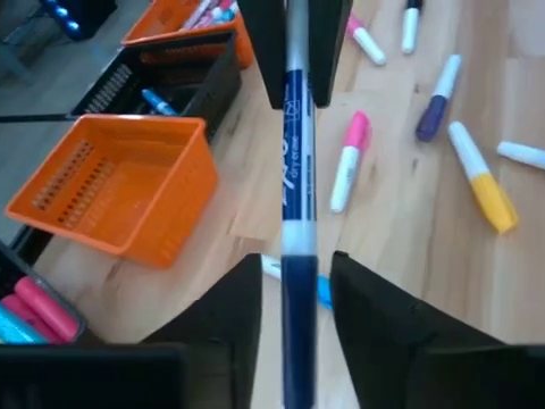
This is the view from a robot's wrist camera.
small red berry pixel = not in view
